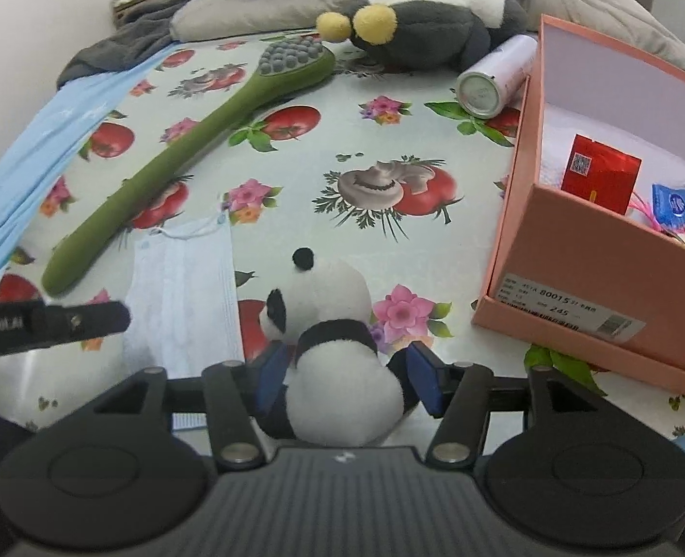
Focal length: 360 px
From this vantage point, how far off is the spray can seen at column 491, row 78?
A) 0.145 metres
B) 0.310 metres
C) 0.665 metres
B)
What's the depth to the open pink shoebox seen at column 579, row 235?
A) 0.060 metres
B) 0.132 metres
B)
From where the camera is, is the red packet seen at column 599, row 174 the more distant one compared to the small panda plush seen at column 337, row 302?
A) No
B) Yes
B)
how about the point at column 68, row 180, is it farther than 0.1 metres from the camera
A) No
B) Yes
B)
Find the real distance, not the image one, between the spray can seen at column 491, row 78 and the open pink shoebox seen at column 579, row 235.
A) 0.886 metres
B) 0.485 metres
C) 0.265 metres
C)
Checking: how far is the point at column 506, row 302 from my camera right now?
A) 0.353 metres
B) 0.191 metres
B)
